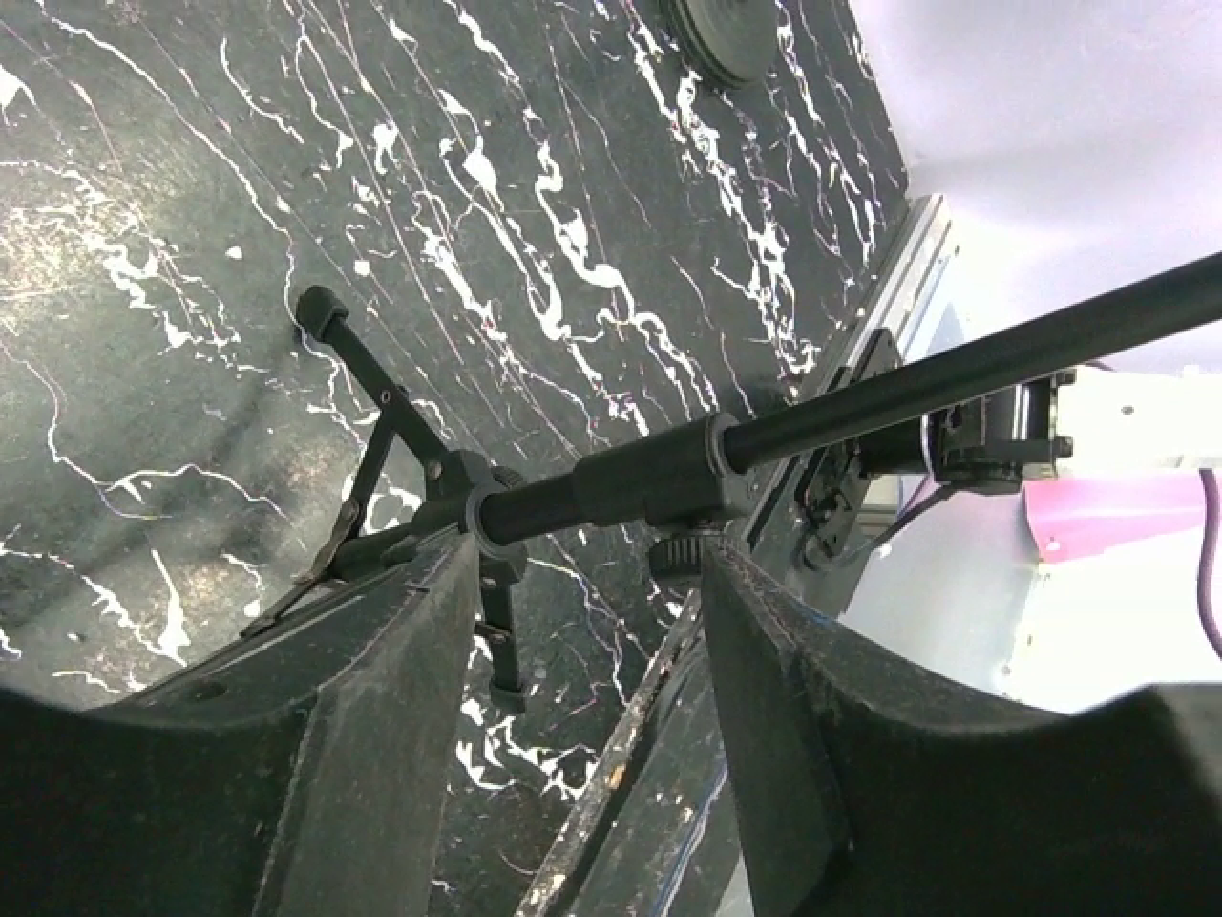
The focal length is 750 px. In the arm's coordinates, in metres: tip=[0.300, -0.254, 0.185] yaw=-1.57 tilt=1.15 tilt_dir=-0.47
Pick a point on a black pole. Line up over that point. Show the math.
Black pole: pixel (1177, 300)
Spot straight below the gripper: (256, 538)
Error right in the picture ≈ 0.046 m
Error up in the picture ≈ 0.043 m
Picture right, in the arm's axes = (cos(yaw), sin(yaw)) = (cos(-1.57), sin(-1.57)) = (0.001, -1.000)
Picture up, in the arm's axes = (-sin(yaw), cos(yaw)) = (1.000, 0.001)
Move = error right × picture right + error up × picture up = 0.046 × (0.001, -1.000) + 0.043 × (1.000, 0.001) = (0.043, -0.046) m
Target = tip + move = (0.300, -0.254) + (0.043, -0.046) = (0.343, -0.300) m
Distance to move = √(0.043² + (-0.046)²) = 0.063 m
Lined up before moving (within 0.02 m)? 0.063 ≥ 0.02, so no
